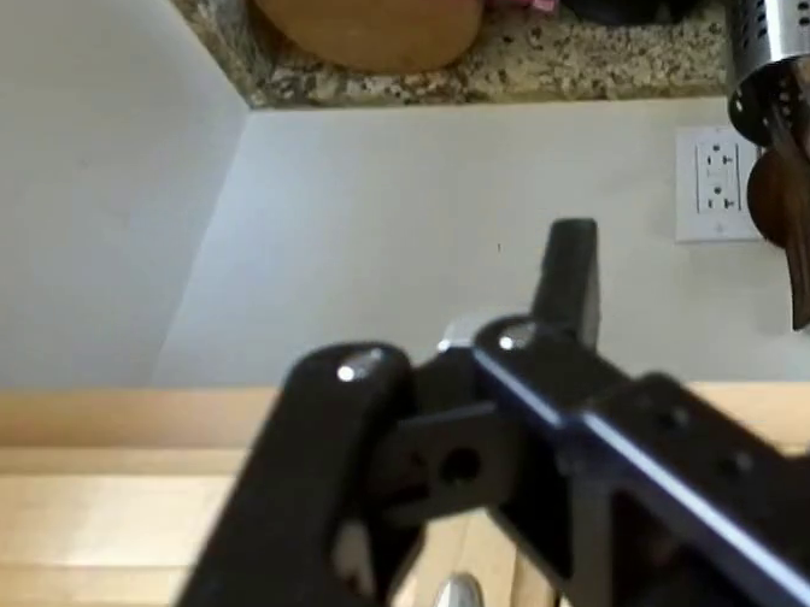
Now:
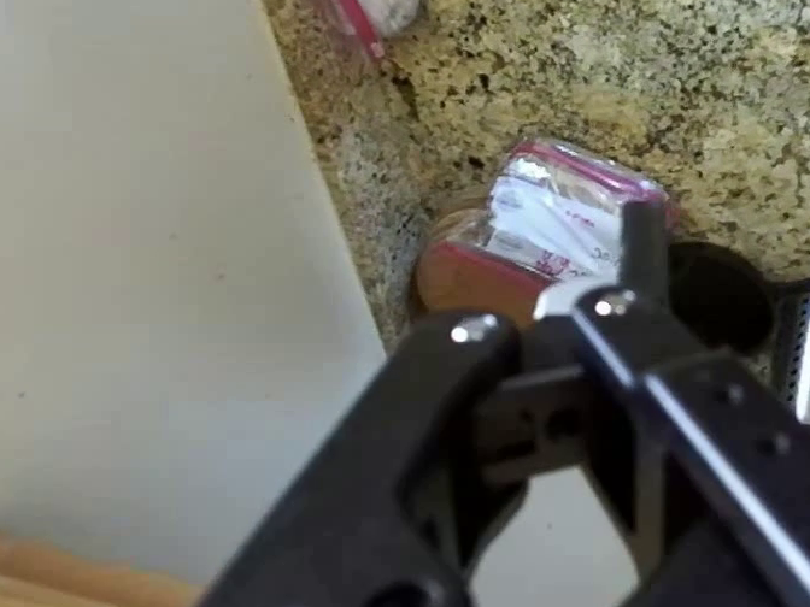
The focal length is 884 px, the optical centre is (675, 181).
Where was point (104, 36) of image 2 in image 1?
out of view
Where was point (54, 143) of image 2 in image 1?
out of view
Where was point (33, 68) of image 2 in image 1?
out of view
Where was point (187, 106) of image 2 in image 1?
out of view
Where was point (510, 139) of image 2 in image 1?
out of view
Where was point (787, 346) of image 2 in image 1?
out of view
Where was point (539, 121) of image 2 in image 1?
out of view
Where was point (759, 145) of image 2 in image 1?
out of view
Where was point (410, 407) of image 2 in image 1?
on the gripper
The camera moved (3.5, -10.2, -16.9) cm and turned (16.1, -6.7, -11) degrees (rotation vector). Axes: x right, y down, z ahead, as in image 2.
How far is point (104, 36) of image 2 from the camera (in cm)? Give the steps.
Match in image 1: out of view, so can't triangulate
Estimated depth ≈ 57.7 cm
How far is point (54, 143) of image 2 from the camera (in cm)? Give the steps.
Match in image 1: out of view, so can't triangulate
Estimated depth ≈ 55.3 cm
